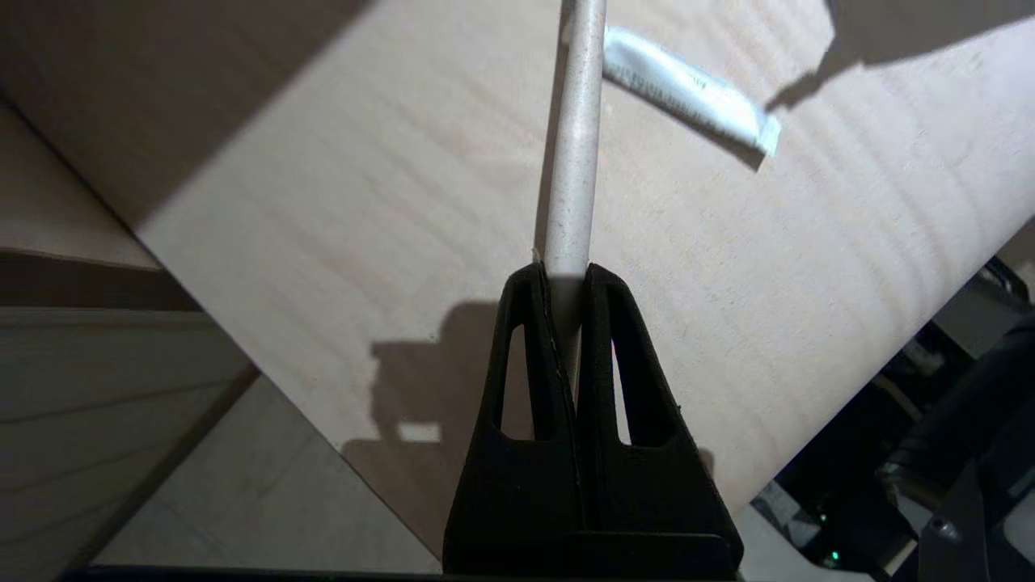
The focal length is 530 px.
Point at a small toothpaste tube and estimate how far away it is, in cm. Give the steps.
Location: (695, 95)
Edges: (604, 46), (776, 141)
Size in the image = sqrt((776 - 604)**2 + (141 - 46)**2) = 196 px
Real size ~ 6.1 cm
Distance = focal length * real size / size in the image = 530 * 6.1 / 196 = 16.5 cm
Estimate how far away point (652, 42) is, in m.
0.167
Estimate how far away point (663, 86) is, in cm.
15.7
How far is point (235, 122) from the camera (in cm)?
16.8
